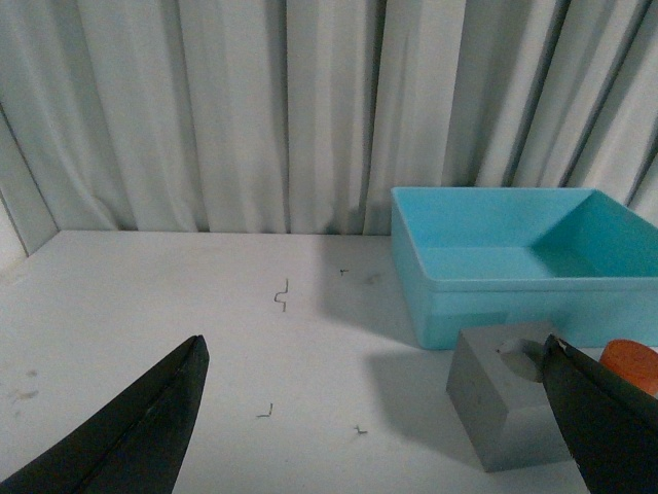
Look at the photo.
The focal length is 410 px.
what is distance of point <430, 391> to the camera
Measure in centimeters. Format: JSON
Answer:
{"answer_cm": 41.1}
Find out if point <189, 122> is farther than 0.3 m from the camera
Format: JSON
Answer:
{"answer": true}
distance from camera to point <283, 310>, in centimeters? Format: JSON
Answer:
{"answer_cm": 51.6}
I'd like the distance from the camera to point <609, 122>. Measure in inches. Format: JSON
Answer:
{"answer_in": 22.4}
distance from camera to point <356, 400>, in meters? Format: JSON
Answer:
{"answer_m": 0.401}
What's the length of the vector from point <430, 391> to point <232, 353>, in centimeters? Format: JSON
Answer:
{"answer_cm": 21.4}
